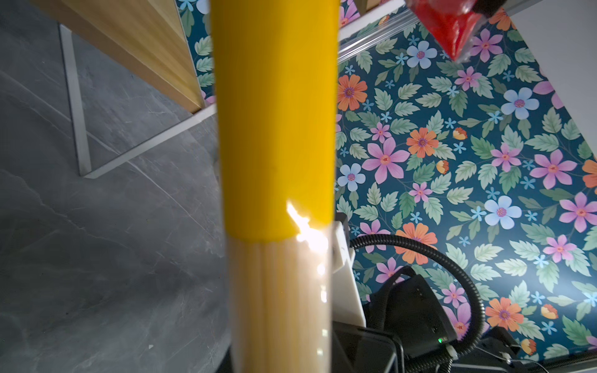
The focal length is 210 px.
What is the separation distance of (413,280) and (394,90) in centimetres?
64.5

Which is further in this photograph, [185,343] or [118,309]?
[185,343]

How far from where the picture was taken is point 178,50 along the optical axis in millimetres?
199

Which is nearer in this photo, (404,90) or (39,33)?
(39,33)

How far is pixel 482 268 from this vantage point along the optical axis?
0.597 metres

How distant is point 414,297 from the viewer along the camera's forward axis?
20.2cm

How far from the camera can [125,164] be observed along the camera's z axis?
29.2 centimetres

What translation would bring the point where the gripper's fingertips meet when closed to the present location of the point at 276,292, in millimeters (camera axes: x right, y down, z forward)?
(-2, -27, -42)

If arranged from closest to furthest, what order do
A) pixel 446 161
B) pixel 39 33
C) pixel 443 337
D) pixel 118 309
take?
pixel 443 337
pixel 118 309
pixel 39 33
pixel 446 161

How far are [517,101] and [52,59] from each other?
1.013m

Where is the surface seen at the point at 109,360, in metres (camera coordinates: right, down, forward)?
(-0.168, 0.153, 0.198)

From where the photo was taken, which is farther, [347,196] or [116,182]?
[347,196]

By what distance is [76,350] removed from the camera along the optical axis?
0.179m

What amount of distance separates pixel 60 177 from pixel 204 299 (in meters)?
0.241

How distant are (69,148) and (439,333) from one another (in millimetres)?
417

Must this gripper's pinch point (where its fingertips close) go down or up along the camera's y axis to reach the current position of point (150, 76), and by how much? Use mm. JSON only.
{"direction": "up", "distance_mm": 127}

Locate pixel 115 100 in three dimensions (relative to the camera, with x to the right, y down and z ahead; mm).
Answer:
(-259, -125, 316)

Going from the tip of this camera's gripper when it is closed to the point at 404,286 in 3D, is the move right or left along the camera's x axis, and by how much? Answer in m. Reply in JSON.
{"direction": "right", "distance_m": 0.122}

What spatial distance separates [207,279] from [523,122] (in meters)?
0.907

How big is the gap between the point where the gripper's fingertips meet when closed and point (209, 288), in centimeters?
31.6

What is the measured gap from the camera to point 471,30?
11.6cm

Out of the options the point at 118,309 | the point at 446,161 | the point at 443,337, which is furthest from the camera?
the point at 446,161

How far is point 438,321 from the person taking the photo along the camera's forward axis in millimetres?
188

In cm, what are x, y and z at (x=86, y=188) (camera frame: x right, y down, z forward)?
(-22.5, -0.1, 23.4)

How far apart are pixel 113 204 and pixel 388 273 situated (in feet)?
2.315

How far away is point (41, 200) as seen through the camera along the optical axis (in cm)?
19.3

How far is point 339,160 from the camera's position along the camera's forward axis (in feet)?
2.319
